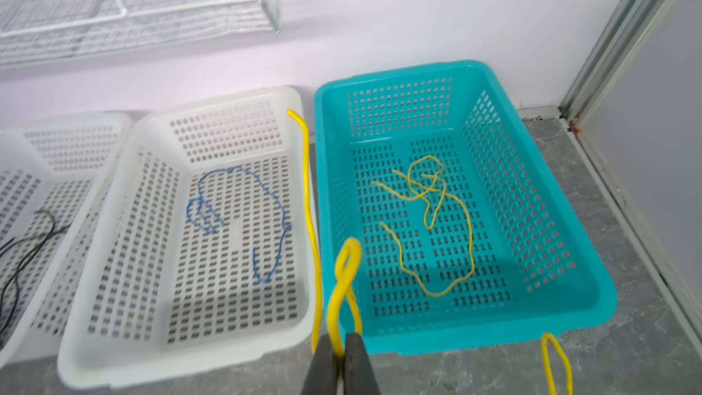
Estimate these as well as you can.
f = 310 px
* **deeper object, the white basket @ (x=174, y=312) vs the teal basket @ (x=392, y=117):** The teal basket.
* **the teal basket @ (x=392, y=117) width:** 26.2 cm.
